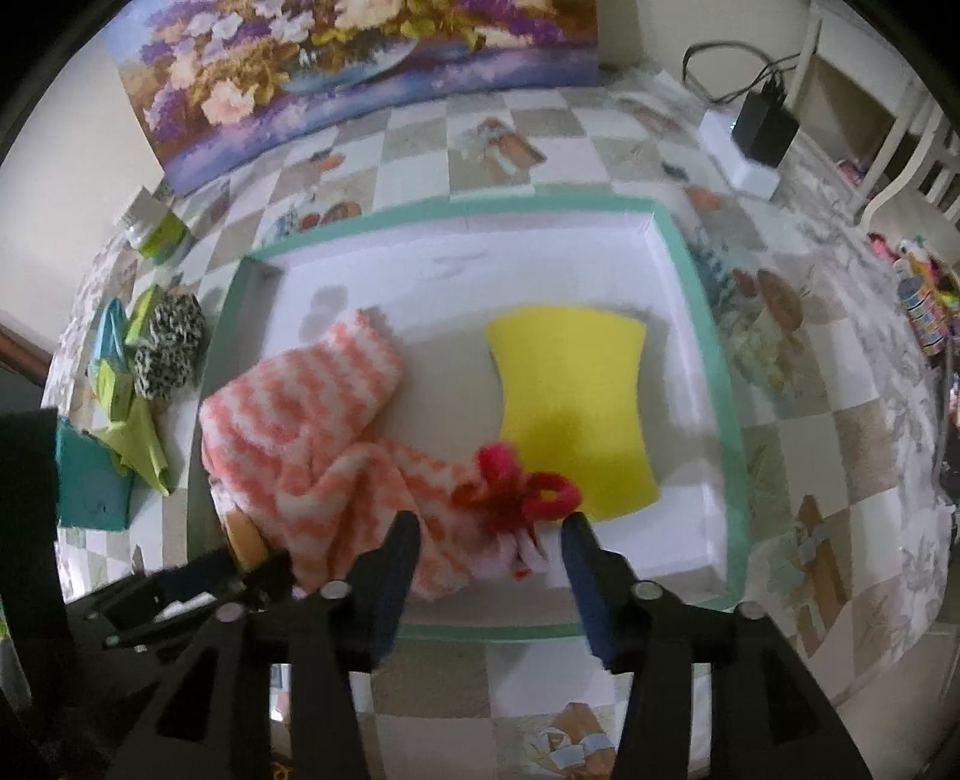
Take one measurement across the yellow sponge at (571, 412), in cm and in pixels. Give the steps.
Physical size ≈ 5.9 cm
Endpoints: (503, 418), (637, 407)
Size in the image = √((637 − 503)² + (418 − 407)²) = 134 px
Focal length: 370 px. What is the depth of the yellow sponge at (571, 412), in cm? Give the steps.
Depth = focal length × physical size ÷ size in the image = 370 × 5.9 ÷ 134 = 16.3 cm
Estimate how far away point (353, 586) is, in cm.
7.8
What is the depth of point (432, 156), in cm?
25.5
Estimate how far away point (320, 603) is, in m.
0.069
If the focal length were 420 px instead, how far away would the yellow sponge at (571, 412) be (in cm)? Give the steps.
Depth = focal length × physical size ÷ size in the image = 420 × 5.9 ÷ 134 = 18.5 cm
